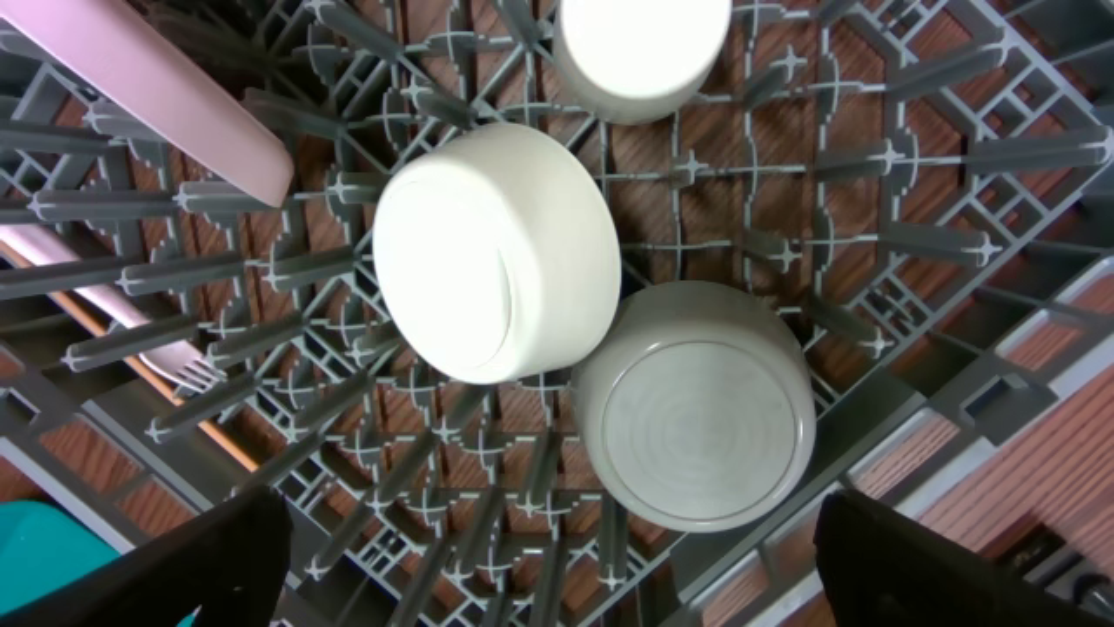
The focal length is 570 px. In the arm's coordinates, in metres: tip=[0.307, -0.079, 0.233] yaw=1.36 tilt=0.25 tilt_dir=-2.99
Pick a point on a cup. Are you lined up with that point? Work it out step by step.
Cup: pixel (643, 42)
Where the gripper would land: (584, 325)
Gap right in the picture ≈ 0.019 m
Gap up in the picture ≈ 0.105 m
Picture right, in the arm's axes = (cos(yaw), sin(yaw)) = (cos(1.36), sin(1.36)) = (0.209, 0.978)
Picture up, in the arm's axes = (-sin(yaw), cos(yaw)) = (-0.978, 0.209)
Move = gap right × picture right + gap up × picture up = 0.019 × (0.209, 0.978) + 0.105 × (-0.978, 0.209) = (-0.099, 0.041) m
Goal = tip + move = (0.307, -0.079) + (-0.099, 0.041) = (0.208, -0.038) m
Length of the move = √((-0.099)² + 0.041²) = 0.107 m
Lined up (within 0.02 m)? 0.107 ≥ 0.02, so no
